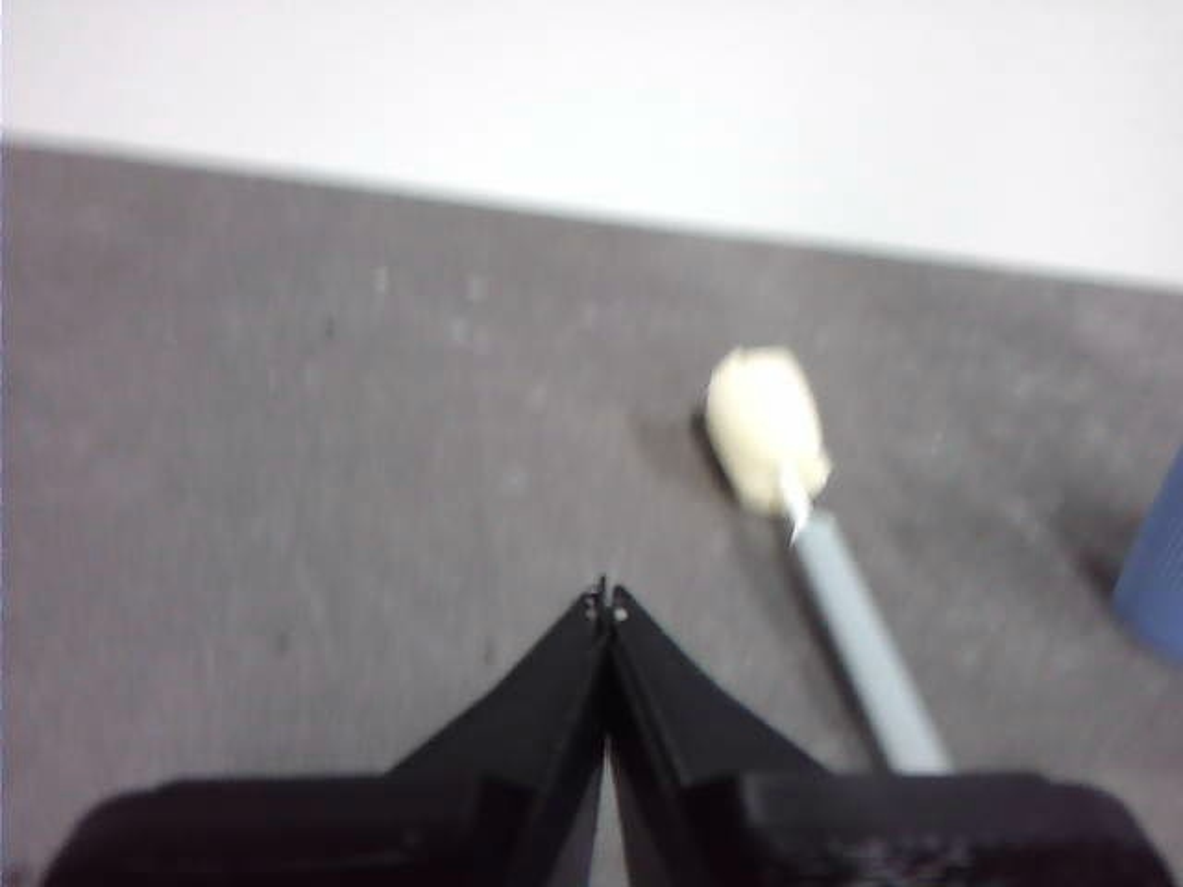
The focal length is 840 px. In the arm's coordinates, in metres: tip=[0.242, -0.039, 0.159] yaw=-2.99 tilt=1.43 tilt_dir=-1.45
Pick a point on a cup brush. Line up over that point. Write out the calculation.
Cup brush: pixel (814, 536)
Going straight down, the gripper lands: below the image
Gap right in the image ≈ 0.120 m
Gap up in the image ≈ 0.211 m
Image right, in the arm's axes = (cos(yaw), sin(yaw)) = (cos(-2.99), sin(-2.99)) = (-0.989, -0.151)
Image up, in the arm's axes = (-sin(yaw), cos(yaw)) = (0.151, -0.989)
Move = gap right · image right + gap up · image up = 0.120 · (-0.989, -0.151) + 0.211 · (0.151, -0.989) = (-0.087, -0.227) m
Goal = tip + move = (0.242, -0.039) + (-0.087, -0.227) = (0.155, -0.266) m
Distance to move = √((-0.087)² + (-0.227)²) = 0.243 m
Lined up already (within 0.02 m)? 0.243 ≥ 0.02, so no
